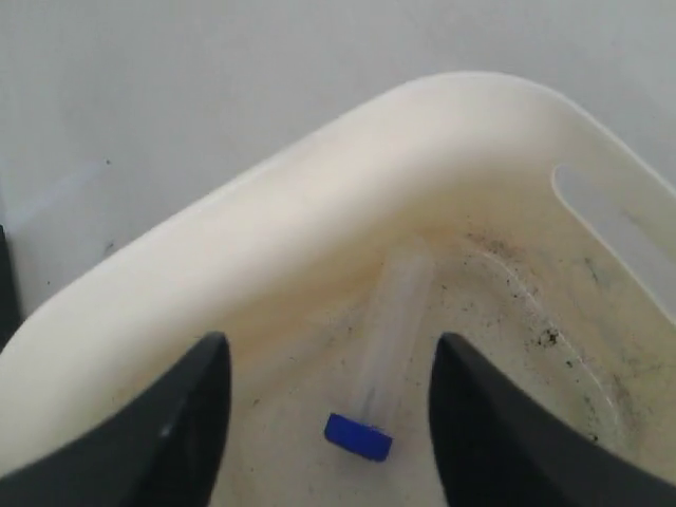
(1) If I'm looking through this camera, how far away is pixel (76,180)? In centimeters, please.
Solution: 42.3 centimeters.
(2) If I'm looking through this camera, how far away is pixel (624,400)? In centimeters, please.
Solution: 25.6 centimeters.
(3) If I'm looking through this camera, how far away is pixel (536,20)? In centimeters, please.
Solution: 37.8 centimeters.
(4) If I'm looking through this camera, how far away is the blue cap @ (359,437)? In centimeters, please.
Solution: 27.9 centimeters.
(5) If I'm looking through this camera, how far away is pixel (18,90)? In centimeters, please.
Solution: 48.6 centimeters.
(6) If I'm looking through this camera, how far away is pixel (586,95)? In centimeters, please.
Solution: 34.3 centimeters.
